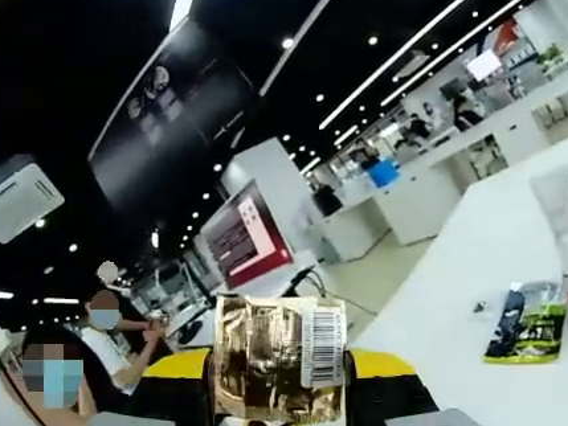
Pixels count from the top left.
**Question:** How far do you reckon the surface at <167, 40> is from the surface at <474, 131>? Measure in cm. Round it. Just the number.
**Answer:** 301

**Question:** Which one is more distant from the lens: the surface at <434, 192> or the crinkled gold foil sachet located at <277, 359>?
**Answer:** surface at <434, 192>

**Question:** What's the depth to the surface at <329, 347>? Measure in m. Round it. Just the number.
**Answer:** 0.10

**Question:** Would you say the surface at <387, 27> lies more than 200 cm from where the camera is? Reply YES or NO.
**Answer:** YES

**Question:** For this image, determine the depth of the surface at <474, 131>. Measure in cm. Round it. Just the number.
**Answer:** 242

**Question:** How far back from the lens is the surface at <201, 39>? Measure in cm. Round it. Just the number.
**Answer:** 56

